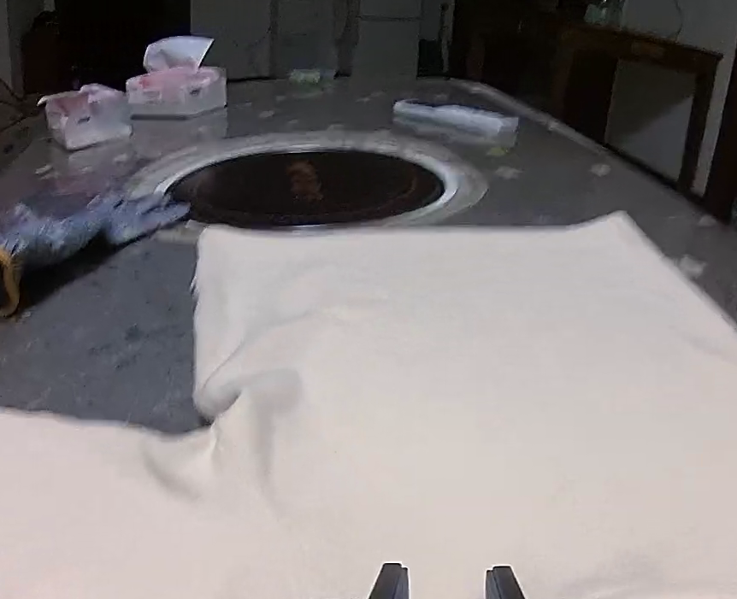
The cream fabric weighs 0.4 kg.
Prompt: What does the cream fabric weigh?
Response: 0.4 kg

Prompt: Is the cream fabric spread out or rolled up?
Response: Spread out, with some wrinkles

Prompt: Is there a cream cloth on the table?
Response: Yes, a cream cloth is lying on the table.

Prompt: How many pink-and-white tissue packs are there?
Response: Two

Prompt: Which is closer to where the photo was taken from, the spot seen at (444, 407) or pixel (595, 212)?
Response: The nearer to the camera, of the spot seen at (444, 407) and pixel (595, 212), is the spot seen at (444, 407).

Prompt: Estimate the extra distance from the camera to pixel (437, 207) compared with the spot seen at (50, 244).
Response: Relative to the camera, pixel (437, 207) is deeper than the spot seen at (50, 244) by 14.2cm.

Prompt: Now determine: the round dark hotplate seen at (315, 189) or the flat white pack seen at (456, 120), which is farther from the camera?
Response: Out of the round dark hotplate seen at (315, 189) and the flat white pack seen at (456, 120), the one further from the camera is the flat white pack.

